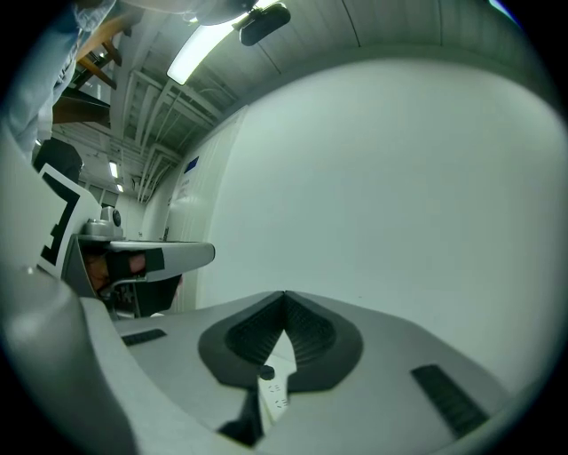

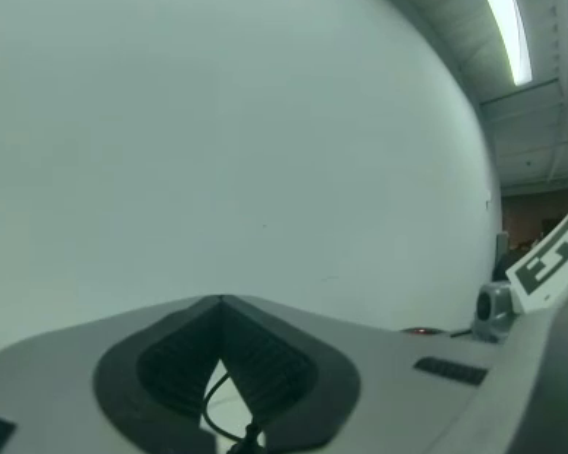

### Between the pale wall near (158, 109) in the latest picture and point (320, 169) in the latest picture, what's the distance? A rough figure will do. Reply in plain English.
Straight line: 271mm.

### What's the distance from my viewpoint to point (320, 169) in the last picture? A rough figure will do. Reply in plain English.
374mm.

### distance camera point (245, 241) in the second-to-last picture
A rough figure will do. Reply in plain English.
I'd say 419mm.

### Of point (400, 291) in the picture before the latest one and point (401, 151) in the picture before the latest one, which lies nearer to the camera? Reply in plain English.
Point (400, 291) in the picture before the latest one is closer to the camera.

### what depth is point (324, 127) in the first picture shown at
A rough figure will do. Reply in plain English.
Roughly 400mm from the viewpoint.

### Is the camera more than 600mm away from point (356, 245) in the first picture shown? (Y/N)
N

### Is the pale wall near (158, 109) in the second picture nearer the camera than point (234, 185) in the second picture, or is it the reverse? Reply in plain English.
The pale wall near (158, 109) in the second picture is closer.

